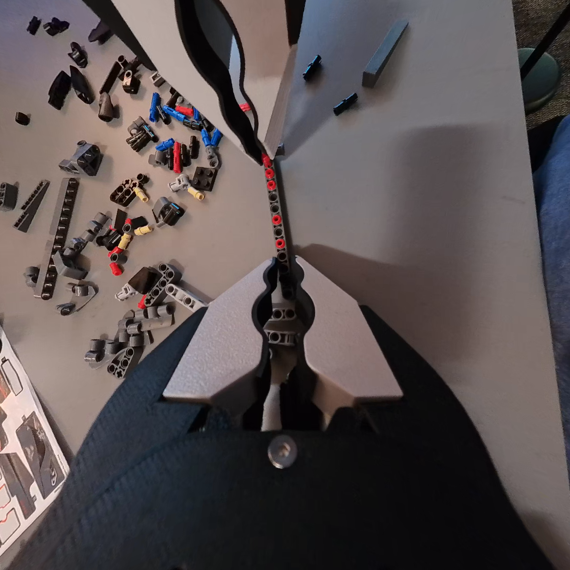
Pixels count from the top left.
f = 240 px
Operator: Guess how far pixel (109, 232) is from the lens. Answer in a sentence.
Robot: Looking through the camera, pixel (109, 232) is about 18.8 centimeters away.
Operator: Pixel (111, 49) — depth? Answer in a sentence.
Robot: Along the camera's viewing axis, pixel (111, 49) is 21.6 centimeters out.
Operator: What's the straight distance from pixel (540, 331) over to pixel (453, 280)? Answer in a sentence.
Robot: Taking depth into account, pixel (540, 331) and pixel (453, 280) are 4.6 centimeters apart.
